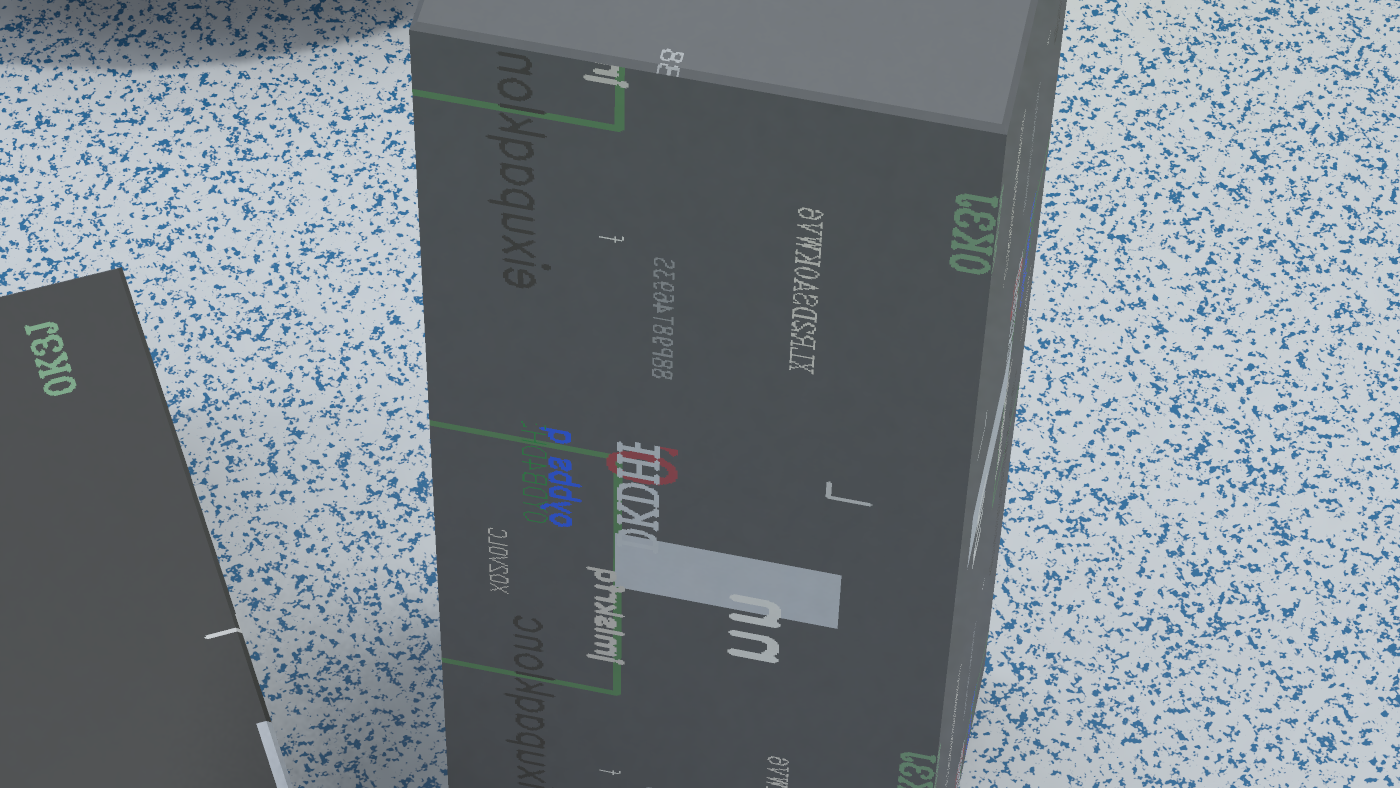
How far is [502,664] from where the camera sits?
0.623m

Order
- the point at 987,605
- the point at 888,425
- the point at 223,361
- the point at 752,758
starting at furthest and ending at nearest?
the point at 223,361 > the point at 987,605 > the point at 752,758 > the point at 888,425

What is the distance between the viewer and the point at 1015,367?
2.088 feet

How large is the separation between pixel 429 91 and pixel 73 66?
28.0cm

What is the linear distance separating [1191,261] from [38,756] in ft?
0.754

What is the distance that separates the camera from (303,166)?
2.566 feet

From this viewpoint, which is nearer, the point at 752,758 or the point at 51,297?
the point at 752,758

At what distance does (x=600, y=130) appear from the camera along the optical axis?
1.729 feet

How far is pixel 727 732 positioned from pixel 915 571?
0.175 ft

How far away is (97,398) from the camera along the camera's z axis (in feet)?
2.298

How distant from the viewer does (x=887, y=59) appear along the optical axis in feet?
1.698

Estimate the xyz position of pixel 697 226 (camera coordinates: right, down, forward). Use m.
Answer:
(0.000, -0.020, 0.537)

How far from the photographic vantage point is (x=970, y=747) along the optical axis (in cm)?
71.1

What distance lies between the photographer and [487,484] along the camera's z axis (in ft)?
1.935

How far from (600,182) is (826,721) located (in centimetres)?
11.3

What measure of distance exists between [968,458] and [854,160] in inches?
2.23

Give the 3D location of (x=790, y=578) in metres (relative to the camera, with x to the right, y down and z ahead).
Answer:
(0.012, 0.025, 0.592)

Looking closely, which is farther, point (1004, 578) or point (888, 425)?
point (1004, 578)

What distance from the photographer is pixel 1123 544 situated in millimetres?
736

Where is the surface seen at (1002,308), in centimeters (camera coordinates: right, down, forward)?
(3.9, -1.1, 57.2)

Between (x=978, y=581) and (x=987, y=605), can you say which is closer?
(x=978, y=581)

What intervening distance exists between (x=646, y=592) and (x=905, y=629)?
1.41 inches

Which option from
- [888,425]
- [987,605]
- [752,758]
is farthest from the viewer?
[987,605]
